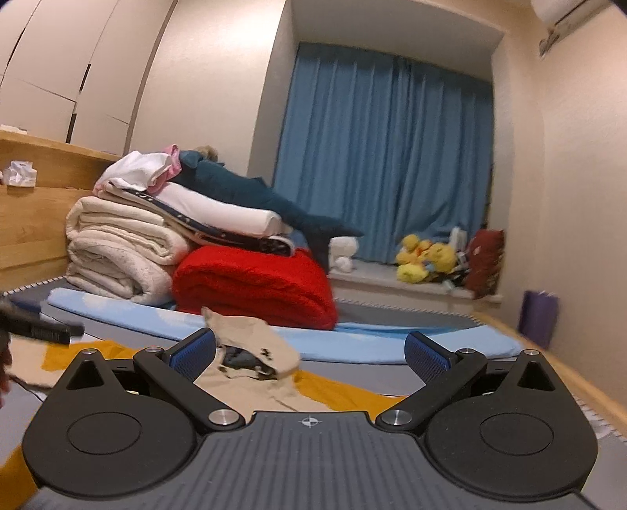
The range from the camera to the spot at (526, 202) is 1.22 meters.
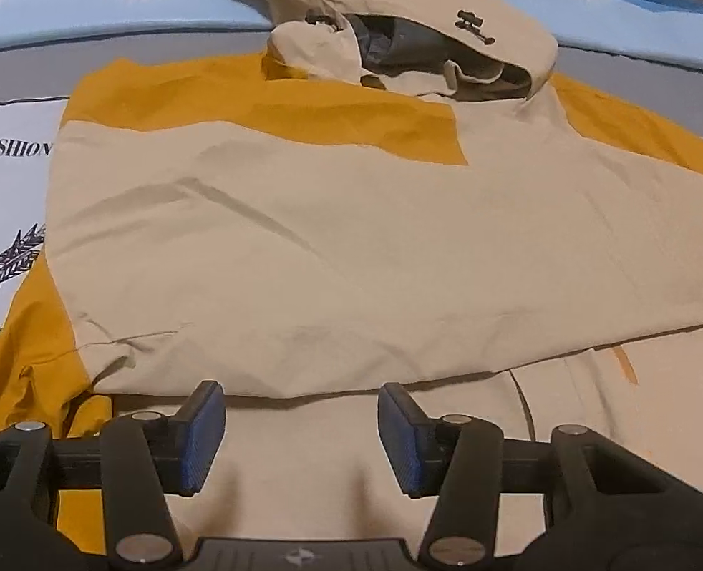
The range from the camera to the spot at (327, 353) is 0.25 meters.
